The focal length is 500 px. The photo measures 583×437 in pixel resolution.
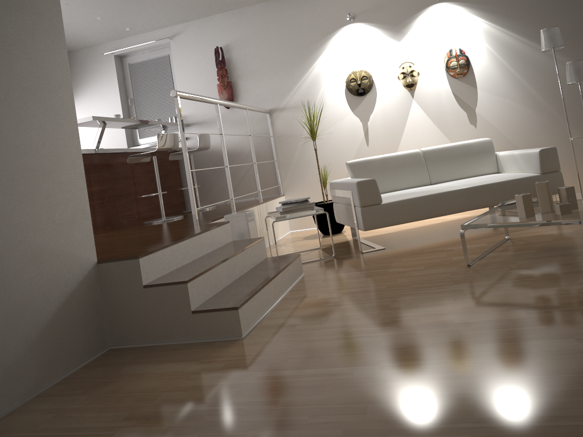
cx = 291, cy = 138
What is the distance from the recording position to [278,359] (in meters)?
2.06

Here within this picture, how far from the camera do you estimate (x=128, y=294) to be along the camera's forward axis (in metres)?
2.57

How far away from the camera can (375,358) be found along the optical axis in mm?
1905

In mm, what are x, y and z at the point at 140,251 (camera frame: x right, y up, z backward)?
(-820, -616, -2715)

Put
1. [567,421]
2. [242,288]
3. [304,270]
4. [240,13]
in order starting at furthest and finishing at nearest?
[240,13]
[304,270]
[242,288]
[567,421]

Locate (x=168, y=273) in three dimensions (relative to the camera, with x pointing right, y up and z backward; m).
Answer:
(-0.68, -0.75, -2.75)

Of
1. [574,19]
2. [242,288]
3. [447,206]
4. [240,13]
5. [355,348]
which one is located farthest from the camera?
[240,13]

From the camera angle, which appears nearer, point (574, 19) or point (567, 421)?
point (567, 421)

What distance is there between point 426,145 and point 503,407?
429 cm

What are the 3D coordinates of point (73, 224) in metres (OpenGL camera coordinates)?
(-1.09, -0.43, -2.50)

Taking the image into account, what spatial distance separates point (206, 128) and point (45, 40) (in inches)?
148

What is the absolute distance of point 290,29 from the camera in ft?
19.7

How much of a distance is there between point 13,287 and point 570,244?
3.12 m

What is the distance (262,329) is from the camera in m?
2.49

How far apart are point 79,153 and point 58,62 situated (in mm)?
487

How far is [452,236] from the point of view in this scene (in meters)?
4.03

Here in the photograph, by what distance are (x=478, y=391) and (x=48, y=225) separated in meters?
1.93

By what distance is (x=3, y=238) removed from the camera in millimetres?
2087

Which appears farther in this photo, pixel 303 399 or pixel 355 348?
pixel 355 348

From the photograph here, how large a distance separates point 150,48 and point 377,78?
3022mm

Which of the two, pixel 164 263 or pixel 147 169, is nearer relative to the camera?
pixel 164 263

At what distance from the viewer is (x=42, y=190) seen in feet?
7.68

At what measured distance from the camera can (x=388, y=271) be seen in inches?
127
